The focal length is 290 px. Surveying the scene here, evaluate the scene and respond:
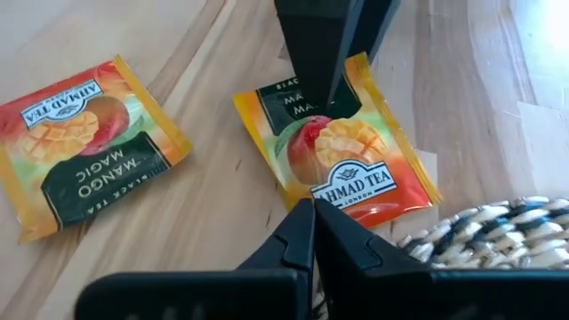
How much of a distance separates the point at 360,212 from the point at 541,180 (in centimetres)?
7.4

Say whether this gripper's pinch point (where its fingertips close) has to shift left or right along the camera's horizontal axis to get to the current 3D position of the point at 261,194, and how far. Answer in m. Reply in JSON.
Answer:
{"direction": "left", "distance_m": 0.021}

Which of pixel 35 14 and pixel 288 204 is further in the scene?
pixel 35 14

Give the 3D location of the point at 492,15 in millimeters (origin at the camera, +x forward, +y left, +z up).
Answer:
(166, -117, 84)

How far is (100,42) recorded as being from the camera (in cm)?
13.4

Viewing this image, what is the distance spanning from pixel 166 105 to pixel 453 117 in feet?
0.401

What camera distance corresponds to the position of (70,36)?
13.5cm

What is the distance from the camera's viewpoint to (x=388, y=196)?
0.100 metres

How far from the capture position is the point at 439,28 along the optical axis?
0.157m

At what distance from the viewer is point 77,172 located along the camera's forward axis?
0.324 ft

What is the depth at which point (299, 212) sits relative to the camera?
0.091 m

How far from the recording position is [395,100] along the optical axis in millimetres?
129

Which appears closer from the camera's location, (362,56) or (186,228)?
(186,228)

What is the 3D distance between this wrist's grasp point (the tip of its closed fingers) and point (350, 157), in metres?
0.023

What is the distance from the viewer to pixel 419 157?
0.109m

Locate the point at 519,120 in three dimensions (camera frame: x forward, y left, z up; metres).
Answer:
(0.128, -0.103, 0.018)

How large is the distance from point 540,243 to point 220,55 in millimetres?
143

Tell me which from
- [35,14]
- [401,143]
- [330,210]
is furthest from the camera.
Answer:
[35,14]

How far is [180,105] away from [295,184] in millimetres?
58

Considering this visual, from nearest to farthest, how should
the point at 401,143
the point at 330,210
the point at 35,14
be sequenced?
the point at 330,210 < the point at 401,143 < the point at 35,14

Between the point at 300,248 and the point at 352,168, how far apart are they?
4.9cm

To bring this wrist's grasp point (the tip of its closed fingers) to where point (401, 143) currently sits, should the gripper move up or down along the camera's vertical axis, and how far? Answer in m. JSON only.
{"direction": "up", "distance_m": 0.025}

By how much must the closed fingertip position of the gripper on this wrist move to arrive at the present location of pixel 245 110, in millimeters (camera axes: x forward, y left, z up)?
(9, 29, 39)

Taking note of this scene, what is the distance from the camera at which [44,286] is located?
84mm

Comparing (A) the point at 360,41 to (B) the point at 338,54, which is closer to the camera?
(B) the point at 338,54

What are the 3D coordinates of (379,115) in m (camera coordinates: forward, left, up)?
(0.120, -0.037, 0.019)
